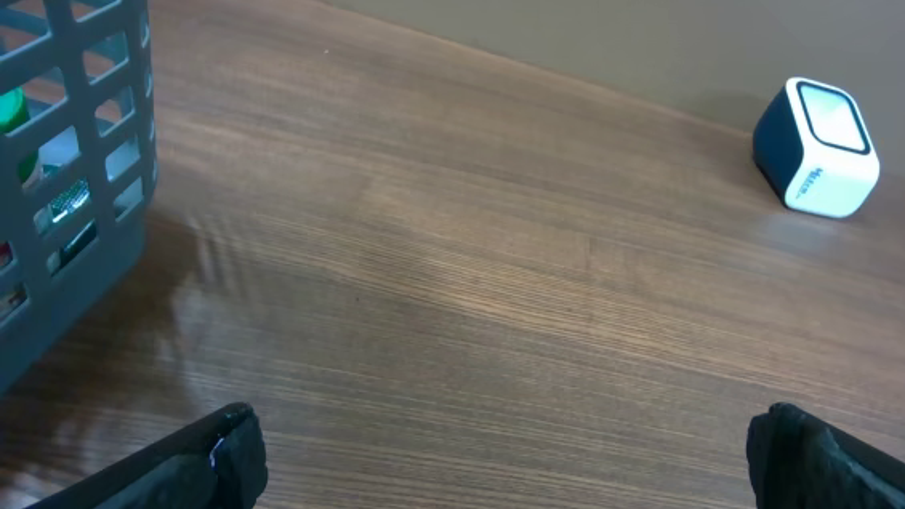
breadth of the scanner: 13 cm
